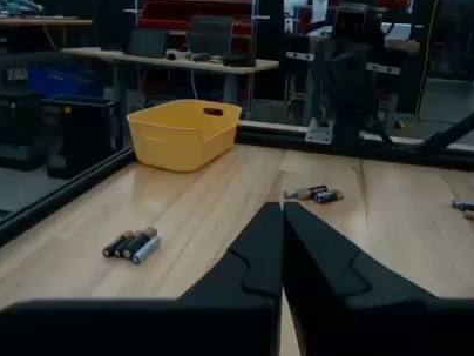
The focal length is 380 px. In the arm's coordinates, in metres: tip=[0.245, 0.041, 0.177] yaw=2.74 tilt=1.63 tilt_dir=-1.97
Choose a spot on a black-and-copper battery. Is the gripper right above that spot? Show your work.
Black-and-copper battery: pixel (143, 236)
Spot straight below the gripper: below the picture
Gap right in the picture: about -0.109 m
Gap up in the picture: about 0.273 m
Picture right, in the arm's axes = (cos(yaw), sin(yaw)) = (cos(2.74), sin(2.74)) = (-0.920, 0.391)
Picture up, in the arm's axes = (-sin(yaw), cos(yaw)) = (-0.391, -0.920)
Move = gap right * picture right + gap up * picture up = -0.109 * (-0.920, 0.391) + 0.273 * (-0.391, -0.920) = (-0.006, -0.294) m
Target = tip + move = (0.245, 0.041) + (-0.006, -0.294) = (0.239, -0.253) m
Length of the move = sqrt((-0.006)^2 + (-0.294)^2) = 0.294 m
Lined up (within 0.02 m)? 0.294 >= 0.02, so no
